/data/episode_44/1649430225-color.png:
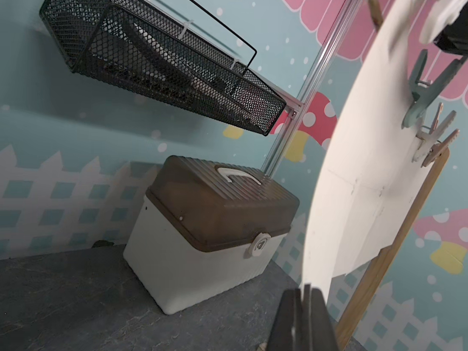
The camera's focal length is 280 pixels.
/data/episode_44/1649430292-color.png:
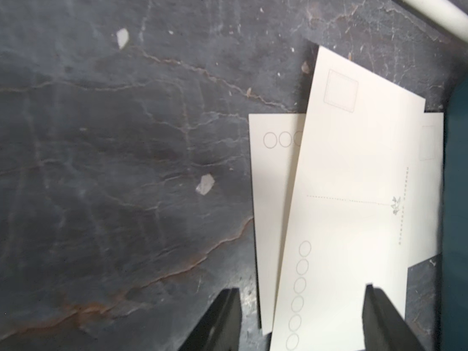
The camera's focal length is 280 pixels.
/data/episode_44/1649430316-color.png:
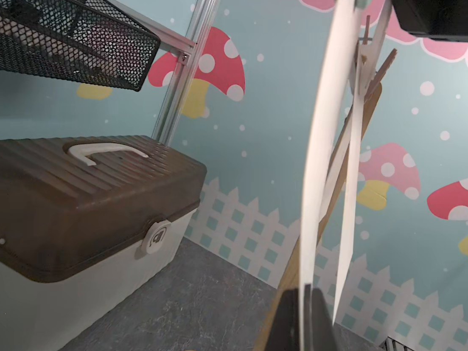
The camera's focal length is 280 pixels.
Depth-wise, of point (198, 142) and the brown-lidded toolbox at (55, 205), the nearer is the brown-lidded toolbox at (55, 205).
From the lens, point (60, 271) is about 375 millimeters away.
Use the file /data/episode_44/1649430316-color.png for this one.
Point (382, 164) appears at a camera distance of 614 millimeters.
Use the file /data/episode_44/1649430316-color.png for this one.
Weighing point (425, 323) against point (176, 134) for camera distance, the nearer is point (425, 323).
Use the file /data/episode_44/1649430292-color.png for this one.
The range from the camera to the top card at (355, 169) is 146 millimeters.
